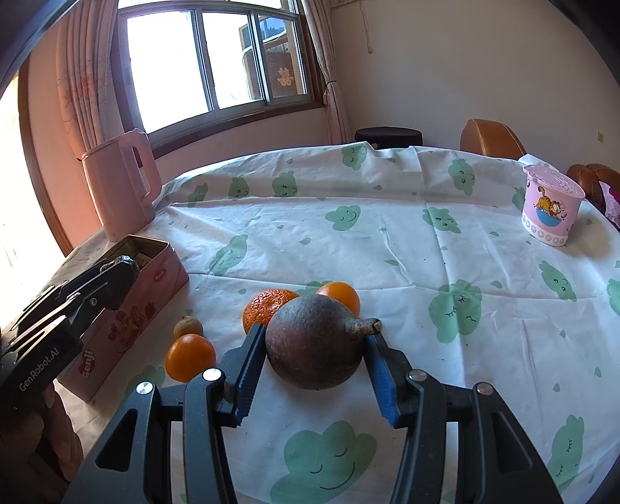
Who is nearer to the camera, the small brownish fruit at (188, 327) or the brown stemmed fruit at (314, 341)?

brown stemmed fruit

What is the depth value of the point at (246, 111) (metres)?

1.377

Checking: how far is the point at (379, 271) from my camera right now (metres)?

0.208

